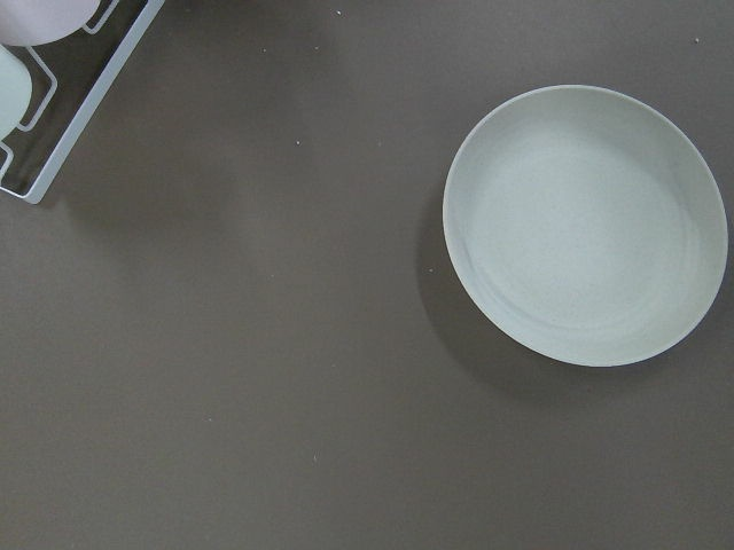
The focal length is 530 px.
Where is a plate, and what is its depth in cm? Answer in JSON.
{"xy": [585, 218], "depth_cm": 39.3}
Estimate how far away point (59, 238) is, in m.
0.37
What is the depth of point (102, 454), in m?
0.35
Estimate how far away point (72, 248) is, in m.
0.37
